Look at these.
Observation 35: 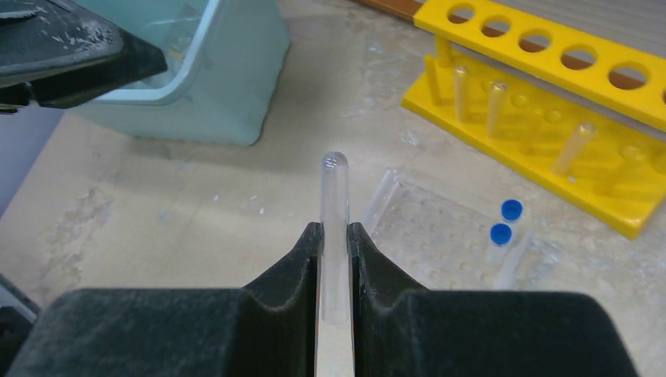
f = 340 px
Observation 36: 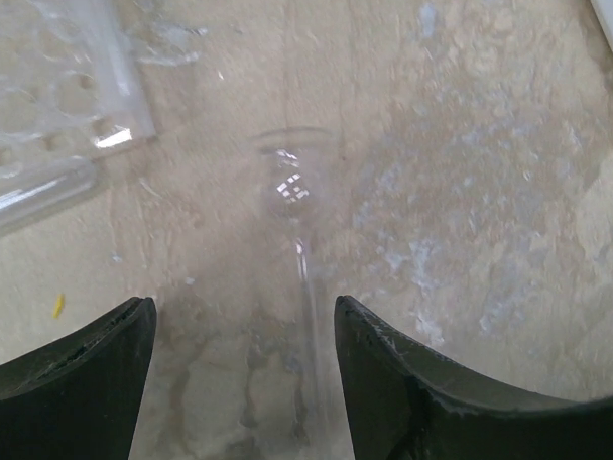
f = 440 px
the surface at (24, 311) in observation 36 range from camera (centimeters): 14.6
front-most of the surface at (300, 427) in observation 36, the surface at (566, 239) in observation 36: surface at (300, 427) in observation 36
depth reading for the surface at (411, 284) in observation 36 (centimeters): 17.5
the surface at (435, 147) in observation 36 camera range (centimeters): 18.3
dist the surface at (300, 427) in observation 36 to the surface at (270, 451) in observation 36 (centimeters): 1.4
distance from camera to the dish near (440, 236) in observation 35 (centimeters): 31.0
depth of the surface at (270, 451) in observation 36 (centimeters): 15.8
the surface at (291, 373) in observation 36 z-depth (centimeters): 16.2
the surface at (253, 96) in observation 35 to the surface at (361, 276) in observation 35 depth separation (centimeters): 30.2
